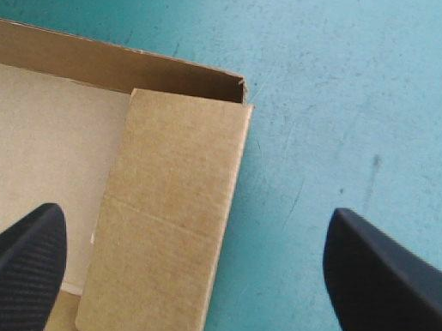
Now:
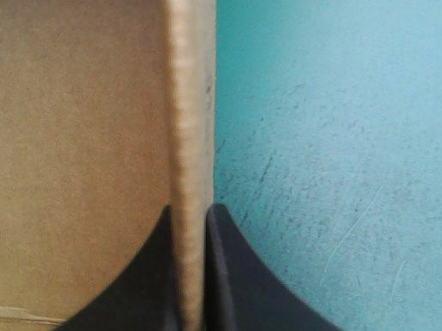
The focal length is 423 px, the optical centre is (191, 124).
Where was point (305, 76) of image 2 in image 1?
out of view
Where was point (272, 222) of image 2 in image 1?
hidden
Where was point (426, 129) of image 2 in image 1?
[316, 1]
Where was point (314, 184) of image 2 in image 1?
[217, 64]
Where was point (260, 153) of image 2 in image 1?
[165, 39]
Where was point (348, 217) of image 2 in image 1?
[248, 90]
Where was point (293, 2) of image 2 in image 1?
out of view
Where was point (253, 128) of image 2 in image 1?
[157, 14]
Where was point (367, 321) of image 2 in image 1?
[265, 175]
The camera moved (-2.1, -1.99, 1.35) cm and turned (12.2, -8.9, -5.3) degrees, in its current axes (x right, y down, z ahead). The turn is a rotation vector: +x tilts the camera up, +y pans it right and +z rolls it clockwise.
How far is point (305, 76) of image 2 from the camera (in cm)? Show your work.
Same point in image 1: out of view, so can't triangulate
Depth ≈ 40.5 cm
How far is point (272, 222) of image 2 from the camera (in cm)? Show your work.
Same point in image 1: hidden, so can't triangulate
Depth ≈ 35.9 cm
